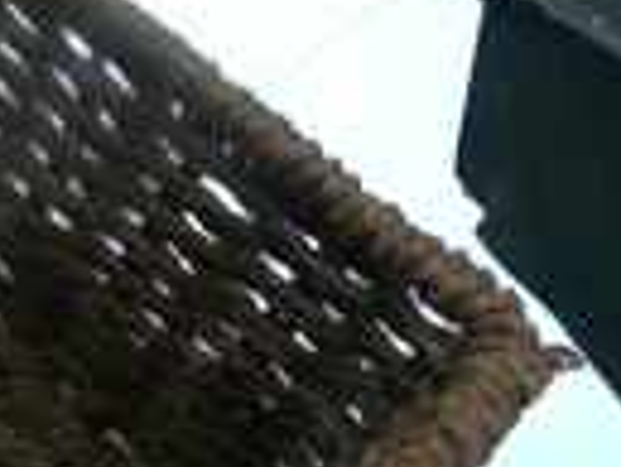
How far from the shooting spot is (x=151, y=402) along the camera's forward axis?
0.788 ft

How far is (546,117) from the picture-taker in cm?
10.5

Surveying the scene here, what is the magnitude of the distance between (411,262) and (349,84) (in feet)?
0.62

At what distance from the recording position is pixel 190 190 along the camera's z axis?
191 mm

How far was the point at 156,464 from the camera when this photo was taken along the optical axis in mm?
254

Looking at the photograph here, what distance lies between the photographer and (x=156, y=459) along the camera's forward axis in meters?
0.25

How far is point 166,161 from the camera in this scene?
0.19m

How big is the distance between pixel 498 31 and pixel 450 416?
0.06m

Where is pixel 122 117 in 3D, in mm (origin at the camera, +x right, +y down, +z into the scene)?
(-35, -22, 194)

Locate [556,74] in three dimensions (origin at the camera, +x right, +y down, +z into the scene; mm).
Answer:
(22, -15, 103)

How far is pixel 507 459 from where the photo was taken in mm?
293

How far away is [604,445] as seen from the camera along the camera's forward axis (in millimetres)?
304

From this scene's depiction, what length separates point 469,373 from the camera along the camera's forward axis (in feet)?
0.52

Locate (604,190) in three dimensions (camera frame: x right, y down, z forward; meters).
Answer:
(0.025, -0.004, 0.099)
